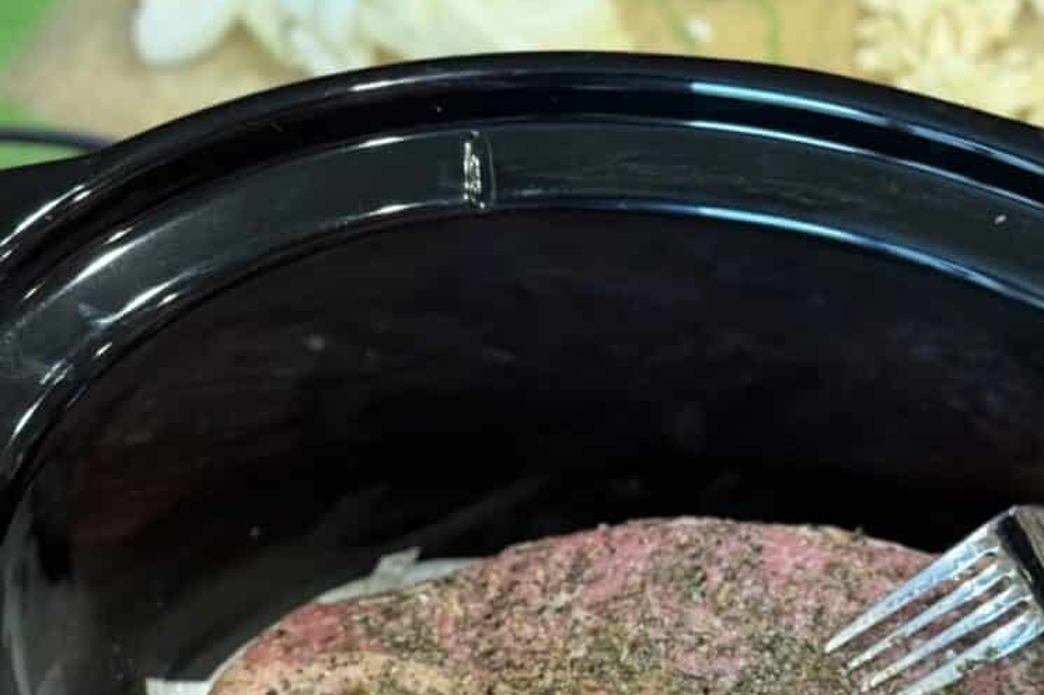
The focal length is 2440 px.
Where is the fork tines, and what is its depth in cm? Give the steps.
Pixel: (973, 593)
Edge pixels: (849, 667), (1022, 573)
Size in the image = √((1022 − 849)² + (667 − 573)²) = 197 px
Actual size ≈ 4.4 cm
Depth = focal length × actual size ÷ size in the image = 2440 × 4.4 ÷ 197 = 54.5 cm
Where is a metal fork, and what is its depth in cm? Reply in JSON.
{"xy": [1008, 582], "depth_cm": 54.8}
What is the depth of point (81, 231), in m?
0.512
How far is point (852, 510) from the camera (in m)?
0.616
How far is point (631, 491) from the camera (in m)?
0.622
